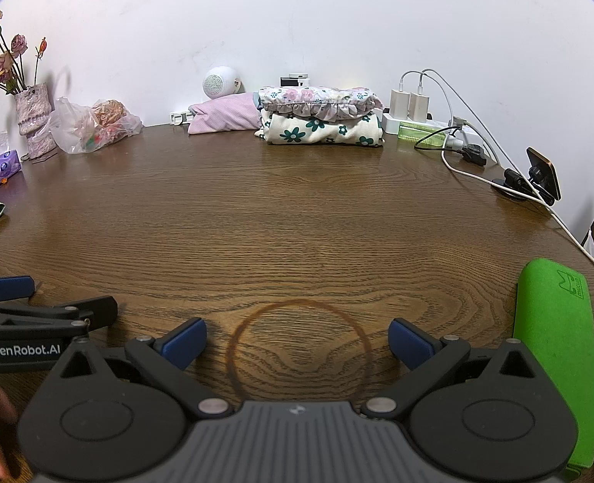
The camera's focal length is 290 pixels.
| pixel (270, 241) vs pixel (409, 448) closest | Pixel (409, 448) |
| lens-to-pixel (215, 239) distance | 9.1 inches |
| pixel (234, 328) depth estimate | 6.3 inches |
| Euclidean pixel (270, 241)–pixel (292, 6) | 22.4 inches |
| pixel (463, 430) distance to camera | 1.5 inches |
| farther target (pixel (292, 6), pixel (85, 98)) | Pixel (85, 98) |
| true distance pixel (409, 448) to pixel (85, 98) | 39.0 inches |
